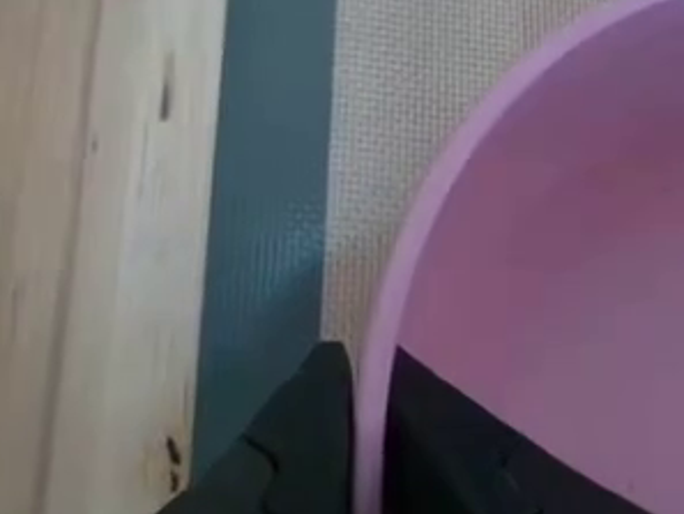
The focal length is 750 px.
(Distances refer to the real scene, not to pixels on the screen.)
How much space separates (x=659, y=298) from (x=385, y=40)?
0.08 metres

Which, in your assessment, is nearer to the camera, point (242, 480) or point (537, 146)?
point (242, 480)

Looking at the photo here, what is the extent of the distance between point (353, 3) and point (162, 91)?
0.05m

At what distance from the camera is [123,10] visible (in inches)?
6.38

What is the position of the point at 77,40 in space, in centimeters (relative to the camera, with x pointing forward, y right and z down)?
(15.8, -5.8, -4.7)

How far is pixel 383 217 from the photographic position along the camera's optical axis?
0.542 ft

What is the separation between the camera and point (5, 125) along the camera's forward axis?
151 millimetres

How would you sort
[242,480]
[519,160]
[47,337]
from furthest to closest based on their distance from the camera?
[47,337], [519,160], [242,480]

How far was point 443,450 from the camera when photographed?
0.243ft

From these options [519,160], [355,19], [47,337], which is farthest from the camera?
[355,19]

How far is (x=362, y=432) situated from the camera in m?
0.09

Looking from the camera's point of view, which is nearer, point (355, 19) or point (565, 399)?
point (565, 399)

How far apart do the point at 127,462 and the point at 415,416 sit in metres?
0.08

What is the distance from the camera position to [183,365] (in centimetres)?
15.0

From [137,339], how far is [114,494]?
0.098ft

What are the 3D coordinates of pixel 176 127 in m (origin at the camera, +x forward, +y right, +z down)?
(0.159, -0.036, -0.028)

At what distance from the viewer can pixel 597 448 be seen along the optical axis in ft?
0.47

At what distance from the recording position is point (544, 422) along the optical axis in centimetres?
14.3

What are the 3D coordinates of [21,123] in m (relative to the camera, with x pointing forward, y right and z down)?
(0.152, -0.067, -0.028)

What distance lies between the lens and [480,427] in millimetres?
80

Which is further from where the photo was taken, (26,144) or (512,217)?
(26,144)

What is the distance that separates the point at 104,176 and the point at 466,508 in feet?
0.38

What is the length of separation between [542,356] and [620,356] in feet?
0.05
